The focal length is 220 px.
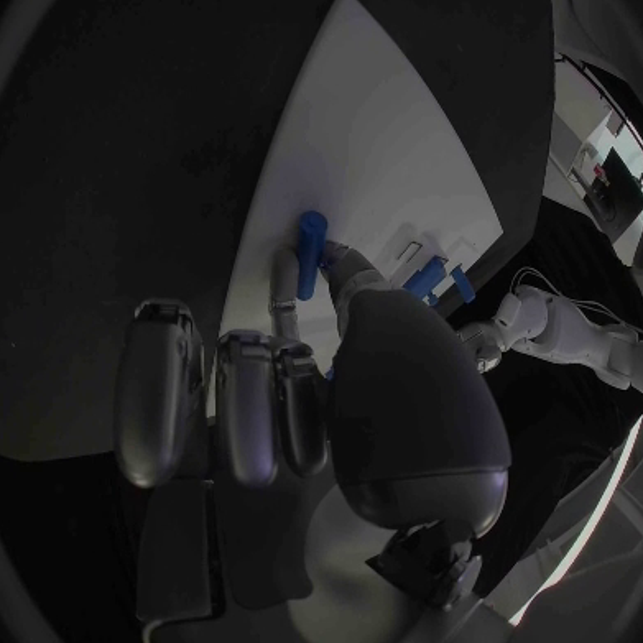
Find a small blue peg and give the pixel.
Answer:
(311,254)

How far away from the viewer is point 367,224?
0.443ft

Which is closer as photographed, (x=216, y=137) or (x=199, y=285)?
(x=216, y=137)

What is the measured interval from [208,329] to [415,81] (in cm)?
17.6

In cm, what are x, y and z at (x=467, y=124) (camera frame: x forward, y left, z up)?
(10.0, -9.3, 10.0)

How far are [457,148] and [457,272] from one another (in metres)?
0.187

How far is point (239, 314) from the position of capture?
14.5cm

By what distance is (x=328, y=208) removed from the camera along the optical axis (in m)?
0.111

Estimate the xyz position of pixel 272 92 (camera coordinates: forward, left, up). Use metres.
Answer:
(0.062, 0.018, 0.066)

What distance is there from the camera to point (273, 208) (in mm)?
97

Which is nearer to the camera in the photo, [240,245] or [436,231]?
[240,245]

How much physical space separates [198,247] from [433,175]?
147 mm

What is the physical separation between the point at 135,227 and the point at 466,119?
185 mm

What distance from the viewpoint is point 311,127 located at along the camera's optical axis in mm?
75

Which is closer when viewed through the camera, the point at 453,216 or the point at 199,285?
the point at 199,285

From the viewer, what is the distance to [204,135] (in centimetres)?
6.3

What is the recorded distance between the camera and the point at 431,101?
8.1 centimetres

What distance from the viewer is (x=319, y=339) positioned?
0.772ft
